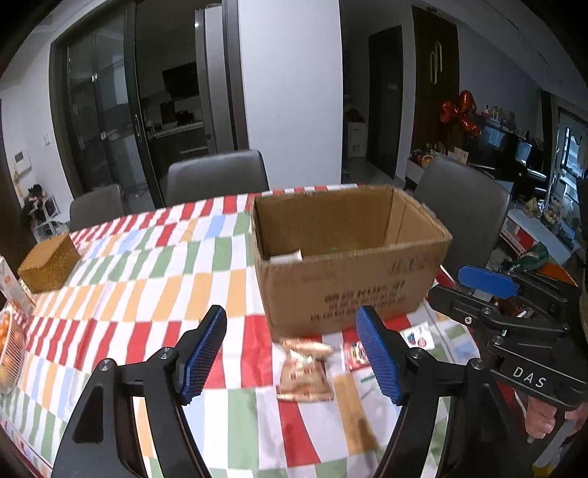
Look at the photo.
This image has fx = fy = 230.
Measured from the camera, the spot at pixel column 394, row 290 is 25.5 centimetres away.
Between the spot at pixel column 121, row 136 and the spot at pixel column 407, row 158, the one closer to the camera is the spot at pixel column 121, row 136.
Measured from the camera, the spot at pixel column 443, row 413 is 18.2 centimetres away.
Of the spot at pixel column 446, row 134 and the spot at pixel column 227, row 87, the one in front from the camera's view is the spot at pixel column 227, row 87.
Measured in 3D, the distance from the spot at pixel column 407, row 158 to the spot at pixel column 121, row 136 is 273.8 centimetres.
